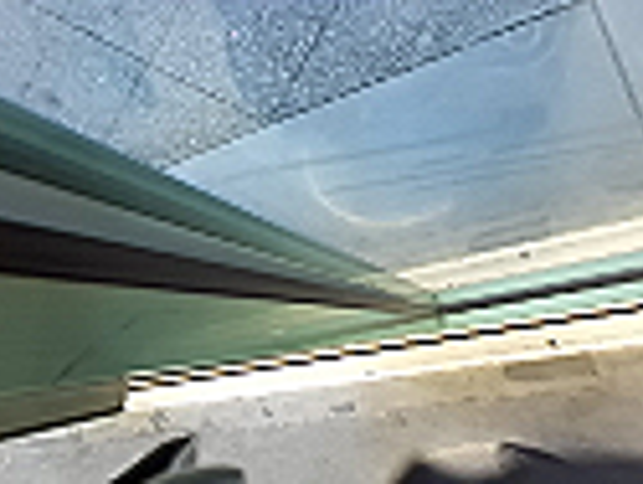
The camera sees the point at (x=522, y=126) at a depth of 0.953 metres.
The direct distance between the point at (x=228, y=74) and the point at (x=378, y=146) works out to 0.384 metres.
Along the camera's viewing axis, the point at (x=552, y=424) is 0.902 metres out.
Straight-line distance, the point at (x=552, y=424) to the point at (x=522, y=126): 0.576 metres.
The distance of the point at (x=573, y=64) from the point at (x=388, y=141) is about 0.377 metres.
